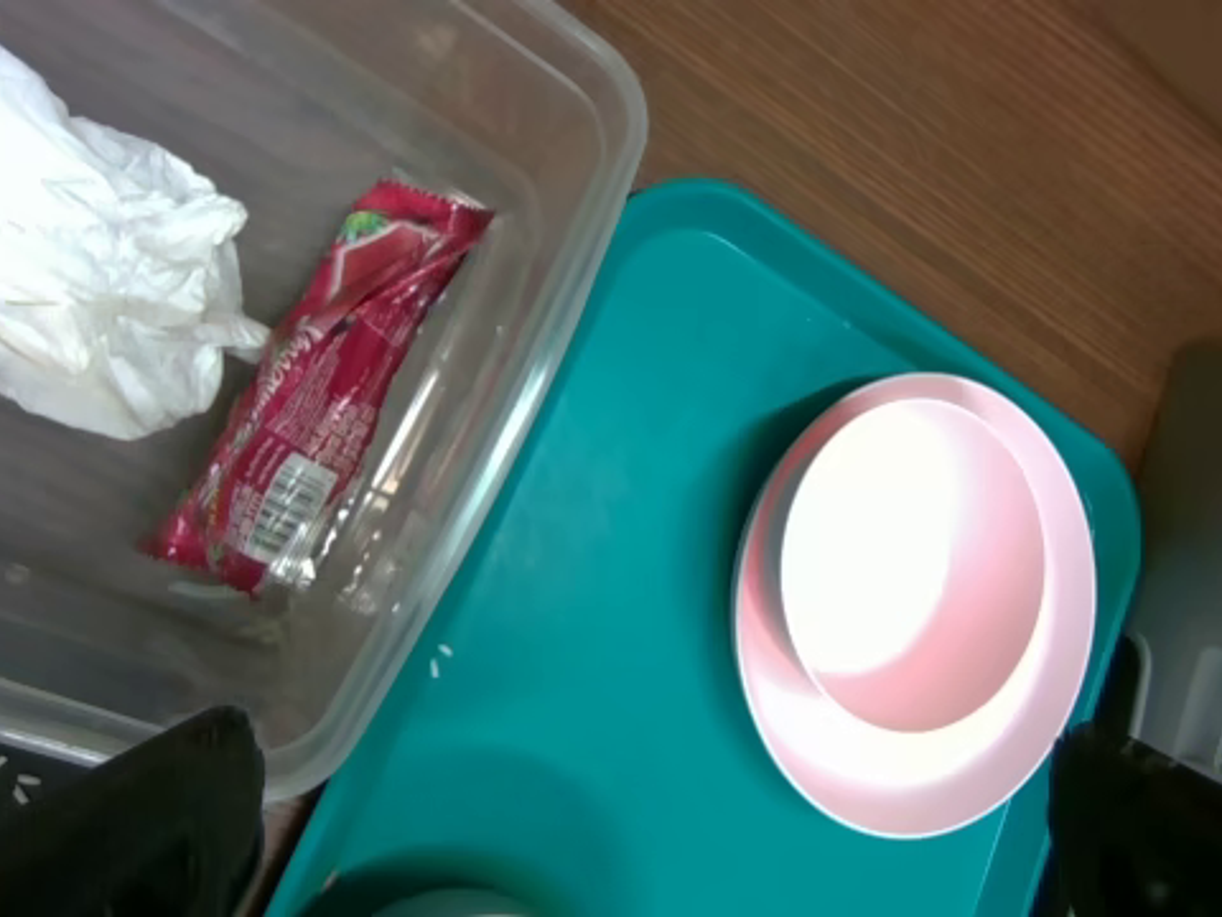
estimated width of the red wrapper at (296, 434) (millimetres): 37
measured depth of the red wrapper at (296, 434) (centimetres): 24.3
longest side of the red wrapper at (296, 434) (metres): 0.133
